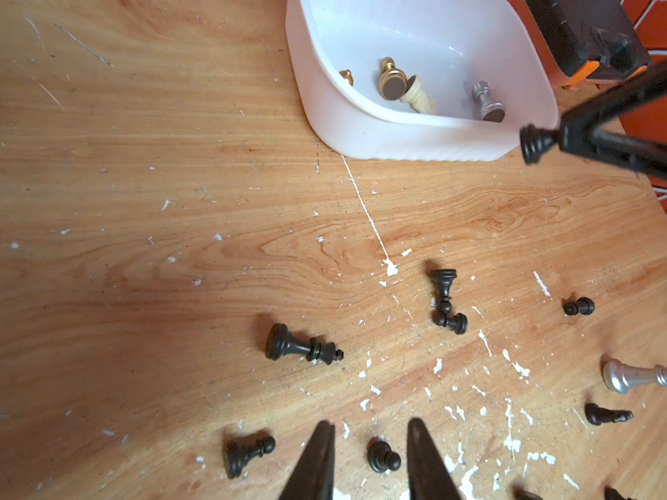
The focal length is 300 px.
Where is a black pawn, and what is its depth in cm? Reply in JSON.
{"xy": [384, 456], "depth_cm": 17.7}
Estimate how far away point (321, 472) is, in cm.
7.3
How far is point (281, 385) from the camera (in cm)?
17.7
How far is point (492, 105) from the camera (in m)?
0.313
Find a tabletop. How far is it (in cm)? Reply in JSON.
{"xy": [118, 233], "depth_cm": 16.3}
